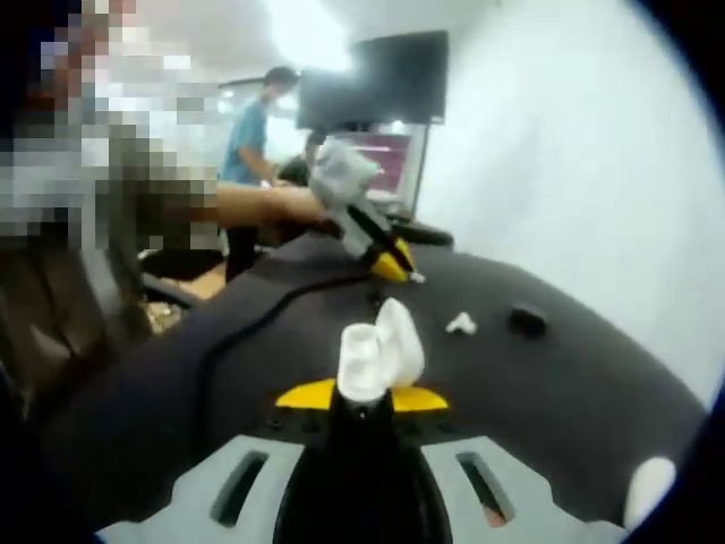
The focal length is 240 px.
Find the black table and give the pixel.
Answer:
(589, 374)

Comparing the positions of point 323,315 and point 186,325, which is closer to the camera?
point 186,325

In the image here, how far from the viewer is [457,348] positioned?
0.607 feet

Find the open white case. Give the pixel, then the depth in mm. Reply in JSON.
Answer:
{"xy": [380, 349], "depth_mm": 116}

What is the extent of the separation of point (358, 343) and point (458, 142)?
5.175ft

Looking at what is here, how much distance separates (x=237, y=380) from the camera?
0.113 meters

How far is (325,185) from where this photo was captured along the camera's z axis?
27.8 cm

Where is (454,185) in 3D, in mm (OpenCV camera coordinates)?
(573, -554, 1343)

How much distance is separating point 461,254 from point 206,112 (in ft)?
10.915

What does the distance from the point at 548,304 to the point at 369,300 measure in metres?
0.361

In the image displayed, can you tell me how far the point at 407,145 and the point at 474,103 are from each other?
2.647 feet

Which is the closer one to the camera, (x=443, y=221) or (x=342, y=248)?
(x=342, y=248)

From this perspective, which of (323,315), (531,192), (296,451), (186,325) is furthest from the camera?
(531,192)

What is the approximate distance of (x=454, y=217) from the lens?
4.368ft

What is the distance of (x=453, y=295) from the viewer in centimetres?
31.9

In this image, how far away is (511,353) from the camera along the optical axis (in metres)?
0.183

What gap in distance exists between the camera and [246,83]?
211.2 cm

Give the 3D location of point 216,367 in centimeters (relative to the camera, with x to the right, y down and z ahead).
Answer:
(-8.7, 5.6, 11.7)

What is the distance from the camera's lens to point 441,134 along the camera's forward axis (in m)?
1.584
